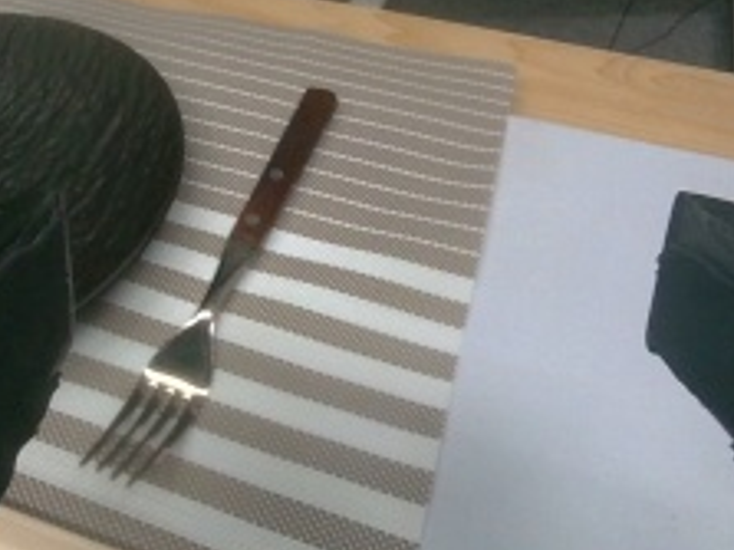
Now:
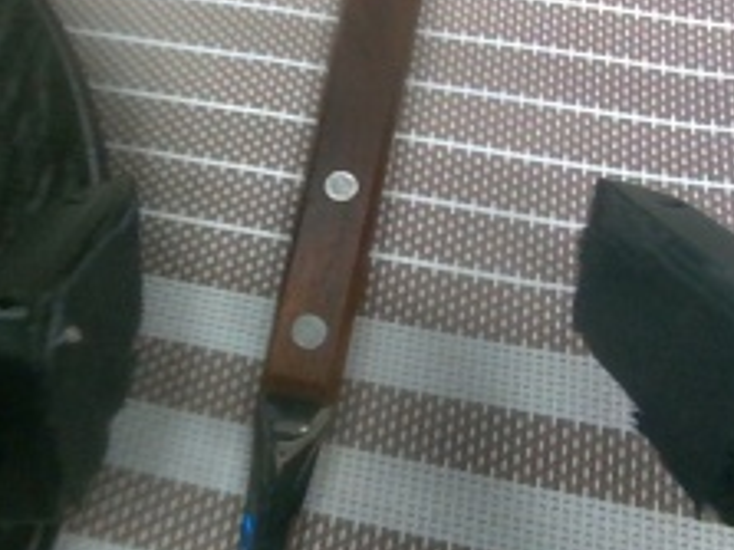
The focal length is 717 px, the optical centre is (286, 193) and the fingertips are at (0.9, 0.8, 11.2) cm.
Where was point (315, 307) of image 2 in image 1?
[256, 211]
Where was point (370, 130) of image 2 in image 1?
[293, 159]
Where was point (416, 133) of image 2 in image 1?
[315, 168]
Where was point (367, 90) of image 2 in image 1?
[295, 145]
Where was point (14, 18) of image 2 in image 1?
[154, 97]
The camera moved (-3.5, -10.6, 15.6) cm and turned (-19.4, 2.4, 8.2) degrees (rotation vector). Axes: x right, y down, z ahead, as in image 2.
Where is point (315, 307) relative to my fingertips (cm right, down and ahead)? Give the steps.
Match in image 1: (256, 211)
Lens distortion: small
With the camera's turn undone = (256, 211) rotated by (19.4, -2.4, -8.2) degrees = (208, -32)
Disparity in y = -32 - 307 = -339 px
Pixels from centre = -32 - 193 = -225 px
Depth = (focal length · move down - pixels from centre · move ahead) / disparity = (717 · (-10.6) - (-225) · 15.6) / (-339) = (-7600.2 - (-3510)) / (-339) = -4090.2 / (-339) = 12.1 cm
Right of the camera = (x - centre x) · depth / focal length = (315 - 286) · 12.1 / 717 = 0.5 cm
Down from the camera = (y - centre y) · depth / focal length = (307 - 193) · 12.1 / 717 = 1.9 cm
Offset = (right, down, depth) - fingertips = (0.5, 1.9, 12.1) - (0.9, 0.8, 11.2) = (-0.4, 1.1, 0.9) cm
Would closing now pinch that exact spot? maybe
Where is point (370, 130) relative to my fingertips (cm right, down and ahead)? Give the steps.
Match in image 1: (293, 159)
Lens distortion: small
With the camera's turn undone = (293, 159) rotated by (19.4, -2.4, -8.2) degrees = (238, -96)
Disparity in y = -96 - 130 = -226 px
Pixels from centre = -96 - 193 = -289 px
Depth = (focal length · move down - pixels from centre · move ahead) / disparity = (717 · (-10.6) - (-289) · 15.6) / (-226) = (-7600.2 - (-4508.4)) / (-226) = -3091.8 / (-226) = 13.7 cm
Right of the camera = (x - centre x) · depth / focal length = (370 - 286) · 13.7 / 717 = 1.6 cm
Down from the camera = (y - centre y) · depth / focal length = (130 - 193) · 13.7 / 717 = -1.2 cm
Offset = (right, down, depth) - fingertips = (1.6, -1.2, 13.7) - (0.9, 0.8, 11.2) = (0.7, -2.0, 2.5) cm
Would closing now pinch that exact spot? no
